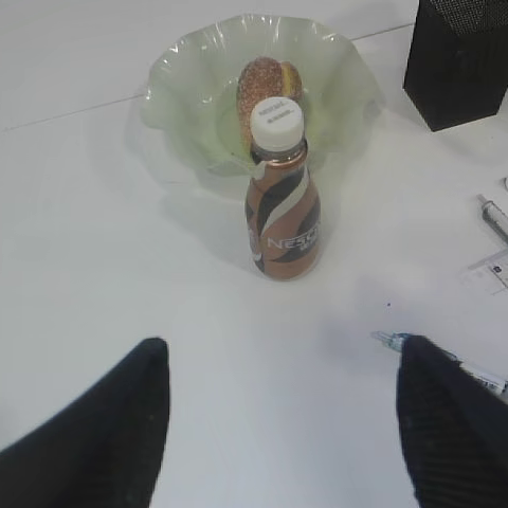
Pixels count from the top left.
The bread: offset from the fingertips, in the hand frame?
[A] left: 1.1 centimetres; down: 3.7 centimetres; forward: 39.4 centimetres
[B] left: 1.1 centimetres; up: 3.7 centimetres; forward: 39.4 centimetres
[B] left: 1.1 centimetres; up: 3.7 centimetres; forward: 39.4 centimetres
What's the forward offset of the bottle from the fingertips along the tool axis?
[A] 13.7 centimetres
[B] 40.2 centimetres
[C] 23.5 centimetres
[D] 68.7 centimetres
[C] 23.5 centimetres
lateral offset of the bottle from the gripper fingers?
Right: 0.3 centimetres.
